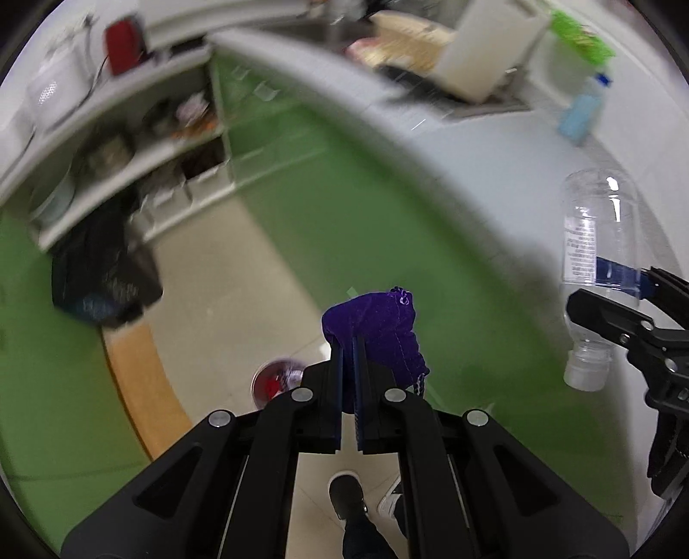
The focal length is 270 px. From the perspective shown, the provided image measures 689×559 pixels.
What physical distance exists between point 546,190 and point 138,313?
52.05 inches

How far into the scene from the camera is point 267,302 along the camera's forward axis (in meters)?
0.988

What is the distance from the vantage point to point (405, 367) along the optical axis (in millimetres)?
131

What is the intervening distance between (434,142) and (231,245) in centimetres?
102.8

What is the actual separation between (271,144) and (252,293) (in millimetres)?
626

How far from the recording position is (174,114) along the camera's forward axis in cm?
68.4

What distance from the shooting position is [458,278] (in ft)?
0.903

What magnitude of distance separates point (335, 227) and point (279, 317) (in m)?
0.585

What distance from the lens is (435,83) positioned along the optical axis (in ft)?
0.841

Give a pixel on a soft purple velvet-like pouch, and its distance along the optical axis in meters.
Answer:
(379, 331), 0.134 meters

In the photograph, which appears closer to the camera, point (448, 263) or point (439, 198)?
point (439, 198)

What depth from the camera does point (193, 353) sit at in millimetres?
860

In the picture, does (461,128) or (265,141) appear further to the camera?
(265,141)

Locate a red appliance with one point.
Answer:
(122, 41)

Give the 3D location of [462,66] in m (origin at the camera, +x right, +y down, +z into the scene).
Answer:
(0.165, -0.296, 0.251)

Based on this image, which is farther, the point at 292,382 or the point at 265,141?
the point at 292,382

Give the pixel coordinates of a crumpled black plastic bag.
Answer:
(103, 275)

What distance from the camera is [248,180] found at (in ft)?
2.924

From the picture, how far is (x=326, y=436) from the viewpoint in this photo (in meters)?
0.065

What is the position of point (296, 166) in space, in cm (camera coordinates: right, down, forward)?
(-9.1, -21.9, 47.8)
